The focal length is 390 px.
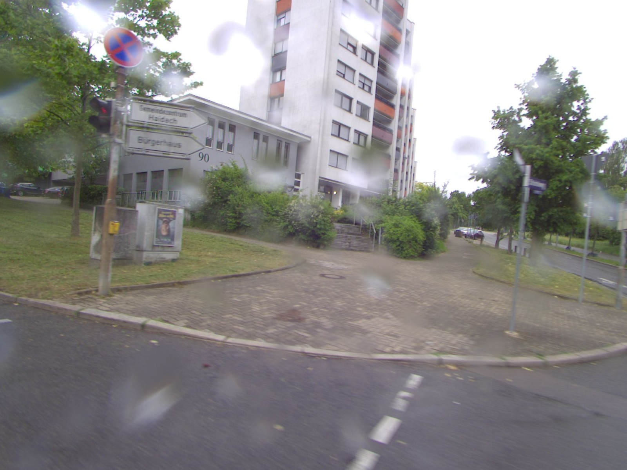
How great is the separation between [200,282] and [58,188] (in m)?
57.6

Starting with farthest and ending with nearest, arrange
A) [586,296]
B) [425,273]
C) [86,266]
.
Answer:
[425,273], [586,296], [86,266]

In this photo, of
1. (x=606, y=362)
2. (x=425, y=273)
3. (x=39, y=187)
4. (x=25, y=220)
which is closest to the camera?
(x=606, y=362)

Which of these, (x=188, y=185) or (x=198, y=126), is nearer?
(x=198, y=126)

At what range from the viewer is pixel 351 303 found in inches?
318

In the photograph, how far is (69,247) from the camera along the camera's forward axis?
36.6 ft

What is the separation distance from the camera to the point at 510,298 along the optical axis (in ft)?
35.6

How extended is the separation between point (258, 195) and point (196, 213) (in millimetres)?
4794

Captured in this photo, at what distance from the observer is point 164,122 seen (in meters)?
6.72

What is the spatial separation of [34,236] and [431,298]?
1233 cm

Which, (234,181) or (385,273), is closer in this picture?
(385,273)

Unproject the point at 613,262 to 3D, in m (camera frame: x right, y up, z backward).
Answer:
(25.97, -2.25, -31.77)

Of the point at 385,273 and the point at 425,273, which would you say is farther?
the point at 425,273

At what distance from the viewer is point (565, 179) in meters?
16.6

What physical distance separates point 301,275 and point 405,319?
434cm

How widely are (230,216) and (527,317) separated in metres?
16.4

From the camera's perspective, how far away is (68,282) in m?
6.97

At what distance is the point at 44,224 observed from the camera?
16040 mm

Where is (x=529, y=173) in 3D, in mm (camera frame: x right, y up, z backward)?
(3937, 1078, -6818)

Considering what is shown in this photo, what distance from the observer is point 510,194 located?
65.7 ft

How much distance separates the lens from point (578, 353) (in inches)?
237

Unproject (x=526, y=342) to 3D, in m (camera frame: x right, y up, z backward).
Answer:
(3.71, -1.80, -6.45)

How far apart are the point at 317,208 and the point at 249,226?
4.31m
